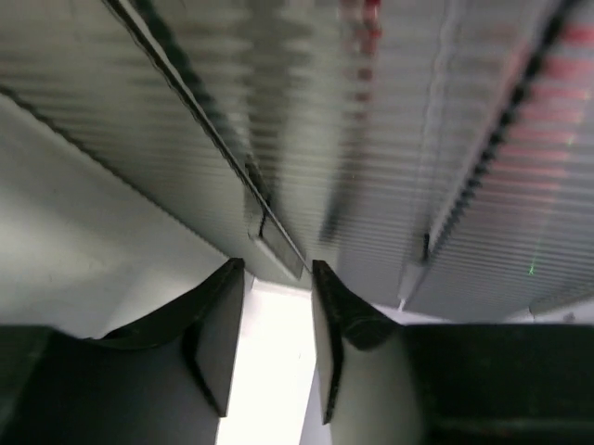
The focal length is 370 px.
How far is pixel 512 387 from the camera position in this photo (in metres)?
0.03

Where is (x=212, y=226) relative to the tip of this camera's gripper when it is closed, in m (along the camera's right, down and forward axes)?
(-0.029, -0.016, 0.009)

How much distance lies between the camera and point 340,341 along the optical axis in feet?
0.24

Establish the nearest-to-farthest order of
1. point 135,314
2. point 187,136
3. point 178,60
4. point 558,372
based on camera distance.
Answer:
point 558,372 < point 178,60 < point 187,136 < point 135,314

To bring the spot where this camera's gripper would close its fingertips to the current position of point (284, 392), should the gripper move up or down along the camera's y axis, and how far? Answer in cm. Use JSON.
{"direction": "down", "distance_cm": 18.4}

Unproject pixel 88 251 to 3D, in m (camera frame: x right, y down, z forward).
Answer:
(-0.069, 0.009, 0.123)

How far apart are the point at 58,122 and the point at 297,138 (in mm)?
66

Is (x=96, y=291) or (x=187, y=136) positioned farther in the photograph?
(x=96, y=291)

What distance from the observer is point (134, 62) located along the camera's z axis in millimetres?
63

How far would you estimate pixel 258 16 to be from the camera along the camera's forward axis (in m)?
0.05

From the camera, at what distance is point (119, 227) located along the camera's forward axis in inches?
5.32

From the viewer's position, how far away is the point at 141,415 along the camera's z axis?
0.199 feet

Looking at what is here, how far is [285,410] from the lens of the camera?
459 millimetres

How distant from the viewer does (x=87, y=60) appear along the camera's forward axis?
66mm

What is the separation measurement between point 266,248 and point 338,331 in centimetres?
5.6

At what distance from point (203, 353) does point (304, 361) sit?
47.9 cm

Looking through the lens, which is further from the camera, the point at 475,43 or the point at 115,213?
the point at 115,213

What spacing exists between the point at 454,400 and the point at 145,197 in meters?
0.14

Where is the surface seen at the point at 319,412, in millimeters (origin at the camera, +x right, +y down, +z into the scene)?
(53, 334, 651)

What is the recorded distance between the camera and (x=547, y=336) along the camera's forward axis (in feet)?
0.11

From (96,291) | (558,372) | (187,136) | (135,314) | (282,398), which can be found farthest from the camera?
(282,398)

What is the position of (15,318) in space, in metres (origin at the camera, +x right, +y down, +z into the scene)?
(-0.078, 0.026, 0.102)

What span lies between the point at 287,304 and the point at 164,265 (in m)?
0.24

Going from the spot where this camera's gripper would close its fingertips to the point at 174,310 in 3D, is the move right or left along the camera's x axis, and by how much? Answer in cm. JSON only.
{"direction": "left", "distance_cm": 2.4}

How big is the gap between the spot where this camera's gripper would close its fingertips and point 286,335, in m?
0.27

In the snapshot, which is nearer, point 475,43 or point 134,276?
point 475,43

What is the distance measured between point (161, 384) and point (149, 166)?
2.66 inches
